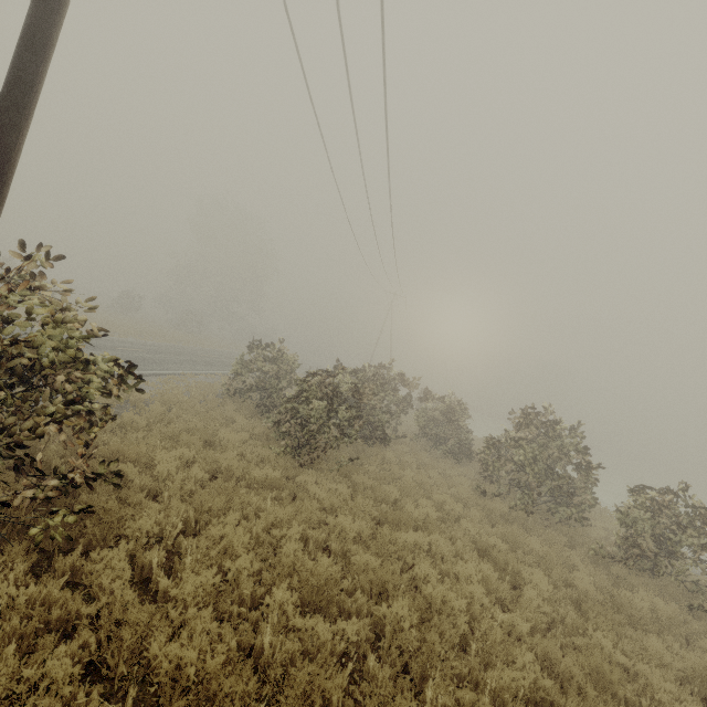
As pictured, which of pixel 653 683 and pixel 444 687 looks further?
pixel 653 683

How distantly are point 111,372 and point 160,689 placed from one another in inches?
150

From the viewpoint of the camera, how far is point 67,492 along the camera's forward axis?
548cm

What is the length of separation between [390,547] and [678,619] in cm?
680

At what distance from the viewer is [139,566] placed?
4.72 meters

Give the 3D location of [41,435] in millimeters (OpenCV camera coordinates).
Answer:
(-3552, 937, 4023)

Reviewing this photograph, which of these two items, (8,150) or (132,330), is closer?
(8,150)

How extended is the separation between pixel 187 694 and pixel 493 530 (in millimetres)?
8707

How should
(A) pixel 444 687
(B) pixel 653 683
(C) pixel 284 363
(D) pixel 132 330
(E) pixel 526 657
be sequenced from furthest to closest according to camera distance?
(D) pixel 132 330 → (C) pixel 284 363 → (B) pixel 653 683 → (E) pixel 526 657 → (A) pixel 444 687

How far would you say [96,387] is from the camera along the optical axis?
16.4ft

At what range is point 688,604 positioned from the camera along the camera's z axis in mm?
8305

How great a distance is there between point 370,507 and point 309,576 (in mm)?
3070

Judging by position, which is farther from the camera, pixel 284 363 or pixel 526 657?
pixel 284 363

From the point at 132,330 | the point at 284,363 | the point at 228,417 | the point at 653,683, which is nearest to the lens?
the point at 653,683

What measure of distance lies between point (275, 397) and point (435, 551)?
8.23 metres

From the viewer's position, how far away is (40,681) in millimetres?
3244

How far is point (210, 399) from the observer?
45.9 ft

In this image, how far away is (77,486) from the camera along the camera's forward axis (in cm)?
562

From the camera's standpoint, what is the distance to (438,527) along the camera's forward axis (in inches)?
344

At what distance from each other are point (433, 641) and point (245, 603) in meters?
2.47

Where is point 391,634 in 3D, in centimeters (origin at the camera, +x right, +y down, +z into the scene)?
(51, 377, 474)

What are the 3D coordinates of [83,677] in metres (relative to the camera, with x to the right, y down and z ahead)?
(-2.60, 3.12, 3.41)
